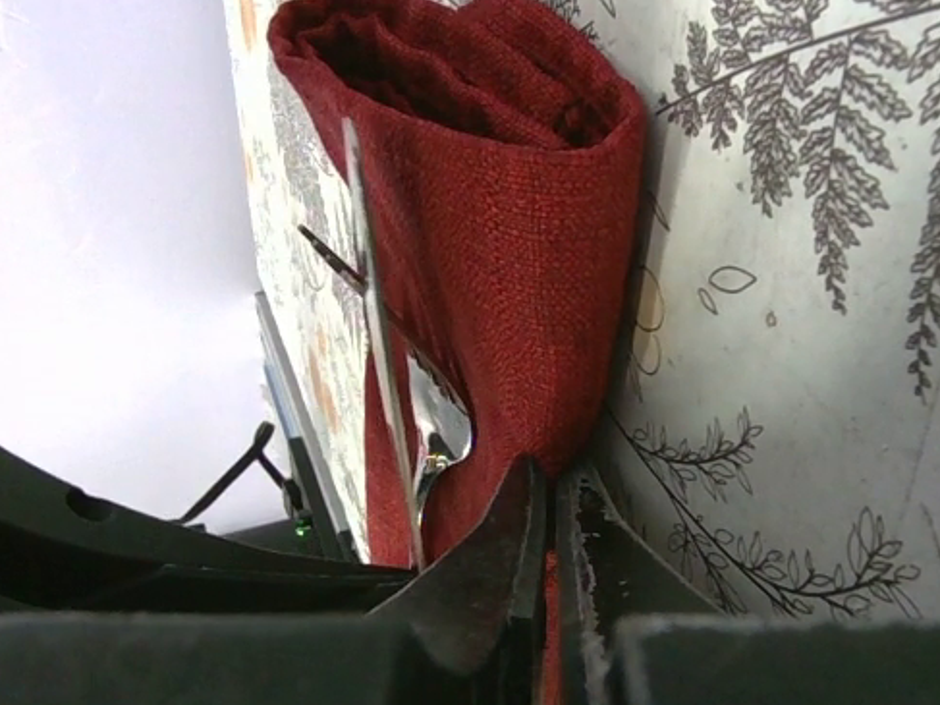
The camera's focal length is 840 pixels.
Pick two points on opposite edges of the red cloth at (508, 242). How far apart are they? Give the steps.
Physical span ≈ 7.9 cm
Opposite edges: (434, 2), (574, 454)
Span in the image = √((574 − 434)² + (454 − 2)²) = 473 px
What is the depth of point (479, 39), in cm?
13.4
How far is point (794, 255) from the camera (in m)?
0.09
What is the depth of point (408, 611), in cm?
7.8
